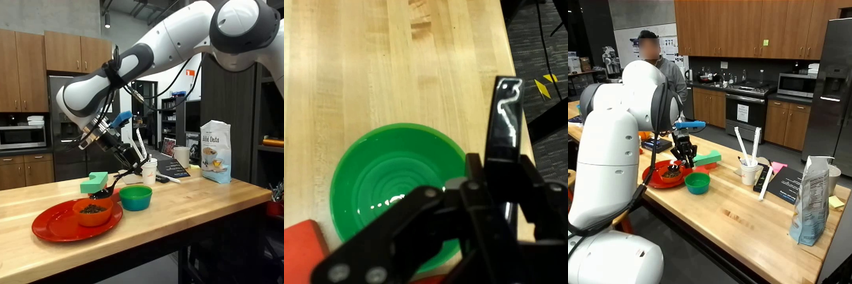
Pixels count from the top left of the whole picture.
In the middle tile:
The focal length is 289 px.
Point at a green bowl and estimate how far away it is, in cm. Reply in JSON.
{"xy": [399, 153], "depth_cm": 28.0}
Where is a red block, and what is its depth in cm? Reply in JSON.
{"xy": [293, 252], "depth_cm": 21.6}
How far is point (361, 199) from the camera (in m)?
0.264
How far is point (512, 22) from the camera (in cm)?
180.5
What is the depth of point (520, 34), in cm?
179.1
